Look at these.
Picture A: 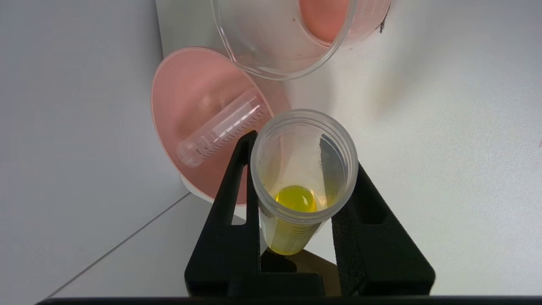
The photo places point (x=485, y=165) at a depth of 8 inches.
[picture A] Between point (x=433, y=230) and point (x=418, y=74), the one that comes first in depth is point (x=418, y=74).
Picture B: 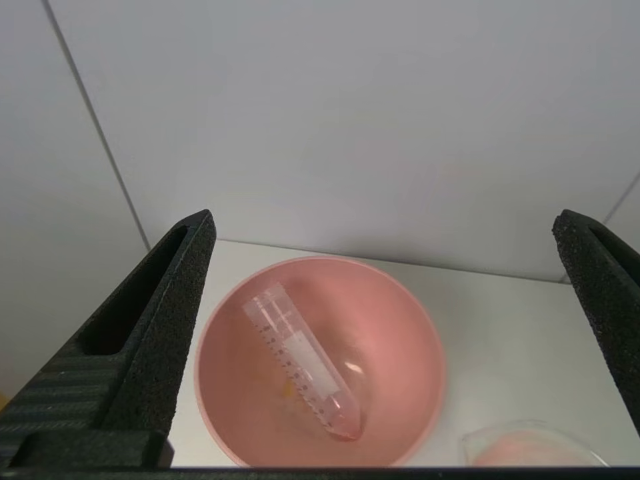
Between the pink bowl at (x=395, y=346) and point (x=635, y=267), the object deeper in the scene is the pink bowl at (x=395, y=346).
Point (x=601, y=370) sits 13 inches from the camera.
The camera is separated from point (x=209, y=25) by 10 inches.
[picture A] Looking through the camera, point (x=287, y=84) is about 11 inches away.
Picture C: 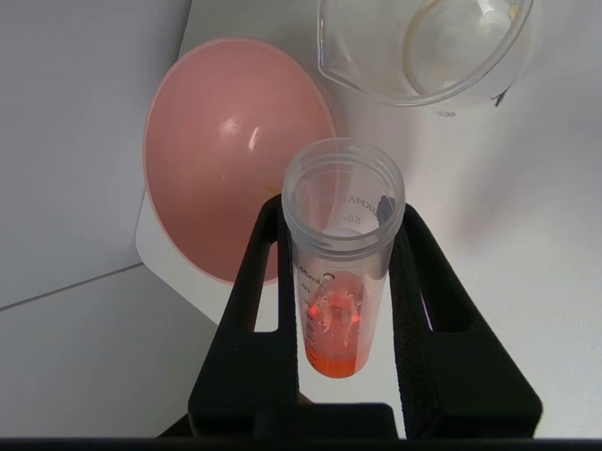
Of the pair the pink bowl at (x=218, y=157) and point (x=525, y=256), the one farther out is the pink bowl at (x=218, y=157).
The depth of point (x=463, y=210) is 10 inches.
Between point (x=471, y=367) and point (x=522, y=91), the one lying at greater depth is point (x=522, y=91).
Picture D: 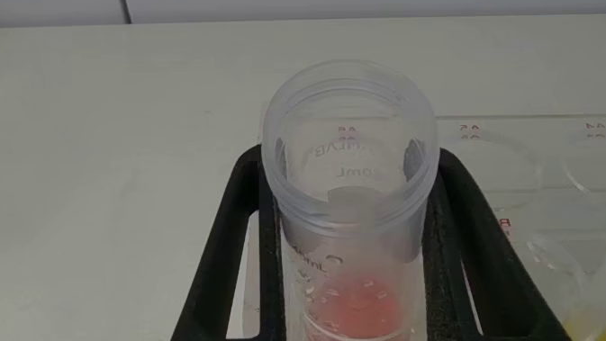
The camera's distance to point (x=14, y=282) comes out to 9 inches.
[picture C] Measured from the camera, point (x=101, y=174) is 13 inches away.
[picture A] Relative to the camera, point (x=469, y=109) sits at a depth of 8 inches.
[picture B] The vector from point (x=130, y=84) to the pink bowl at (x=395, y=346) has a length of 10 inches.
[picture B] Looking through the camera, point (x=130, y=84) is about 11 inches away.
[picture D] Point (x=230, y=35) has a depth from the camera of 14 inches.
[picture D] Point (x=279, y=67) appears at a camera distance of 13 inches.
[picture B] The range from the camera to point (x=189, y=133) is 12 inches.
